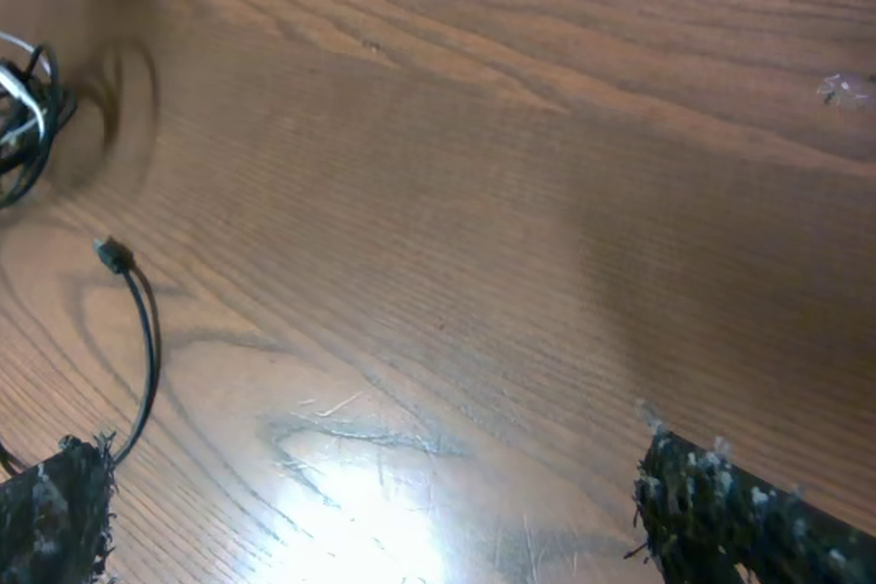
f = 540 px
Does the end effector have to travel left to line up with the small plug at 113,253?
yes
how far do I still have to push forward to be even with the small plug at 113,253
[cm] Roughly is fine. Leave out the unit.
28
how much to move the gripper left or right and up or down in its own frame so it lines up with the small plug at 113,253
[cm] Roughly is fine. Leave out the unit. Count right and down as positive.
-18, 6
